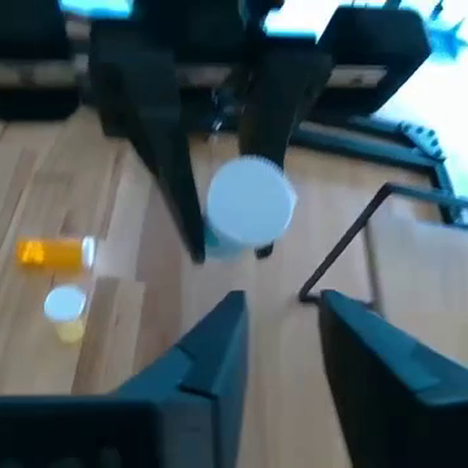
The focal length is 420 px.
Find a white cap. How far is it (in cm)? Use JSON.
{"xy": [64, 307], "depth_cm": 30.4}
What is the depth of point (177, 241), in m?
0.43
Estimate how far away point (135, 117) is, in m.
0.15
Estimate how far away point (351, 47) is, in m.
0.18
